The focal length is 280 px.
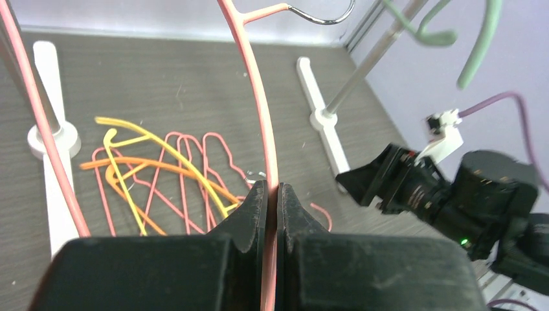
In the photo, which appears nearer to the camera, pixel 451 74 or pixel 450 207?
pixel 450 207

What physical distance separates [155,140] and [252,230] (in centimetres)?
40.8

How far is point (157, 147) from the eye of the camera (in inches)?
18.36

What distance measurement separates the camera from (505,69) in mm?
586

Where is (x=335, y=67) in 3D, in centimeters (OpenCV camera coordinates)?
(17.5, -26.0, 80.3)

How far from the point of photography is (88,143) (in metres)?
0.425

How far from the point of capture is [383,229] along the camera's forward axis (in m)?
0.569

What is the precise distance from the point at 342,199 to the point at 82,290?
566mm

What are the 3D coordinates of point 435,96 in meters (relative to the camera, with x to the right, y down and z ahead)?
(0.413, -0.155, 0.712)

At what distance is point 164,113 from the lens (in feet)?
1.654

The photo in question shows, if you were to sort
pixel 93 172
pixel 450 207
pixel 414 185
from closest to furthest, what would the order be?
pixel 450 207, pixel 414 185, pixel 93 172

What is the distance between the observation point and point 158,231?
1.293 feet

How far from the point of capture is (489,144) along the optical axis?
0.628 metres

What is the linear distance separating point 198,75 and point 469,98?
0.620 meters

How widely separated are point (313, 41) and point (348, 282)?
884mm

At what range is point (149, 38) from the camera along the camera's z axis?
57.8 cm

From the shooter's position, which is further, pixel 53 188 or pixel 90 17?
pixel 90 17
